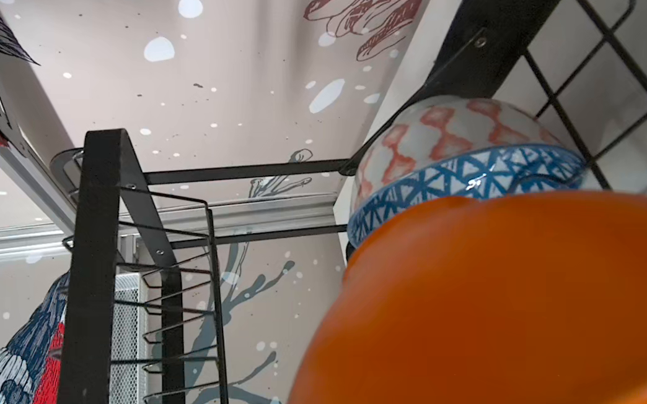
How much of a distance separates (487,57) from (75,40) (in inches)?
14.35

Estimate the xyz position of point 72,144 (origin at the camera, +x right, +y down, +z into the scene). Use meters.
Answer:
(-0.321, -0.069, 0.503)

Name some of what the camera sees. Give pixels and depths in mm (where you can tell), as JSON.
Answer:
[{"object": "orange bowl", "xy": [562, 367]}, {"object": "dark-blue geometric bowl", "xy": [466, 172], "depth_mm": 178}]

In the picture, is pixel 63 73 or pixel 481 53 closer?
pixel 481 53

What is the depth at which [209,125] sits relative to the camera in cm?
52.6

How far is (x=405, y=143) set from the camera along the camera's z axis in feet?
0.642

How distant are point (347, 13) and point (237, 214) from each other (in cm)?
39.9

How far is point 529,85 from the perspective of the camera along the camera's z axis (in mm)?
227

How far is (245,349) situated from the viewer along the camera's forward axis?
661 mm

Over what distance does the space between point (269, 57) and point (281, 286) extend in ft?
1.263

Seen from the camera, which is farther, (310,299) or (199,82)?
(310,299)

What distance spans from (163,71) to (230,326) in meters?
0.398

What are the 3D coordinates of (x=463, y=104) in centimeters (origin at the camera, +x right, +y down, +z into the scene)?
(6.3, -4.2, 19.8)

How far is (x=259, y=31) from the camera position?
0.411 meters

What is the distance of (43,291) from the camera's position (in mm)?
633

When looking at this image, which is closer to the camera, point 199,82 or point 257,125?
point 199,82

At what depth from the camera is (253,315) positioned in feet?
2.238

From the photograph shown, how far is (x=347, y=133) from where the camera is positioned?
59.5 centimetres
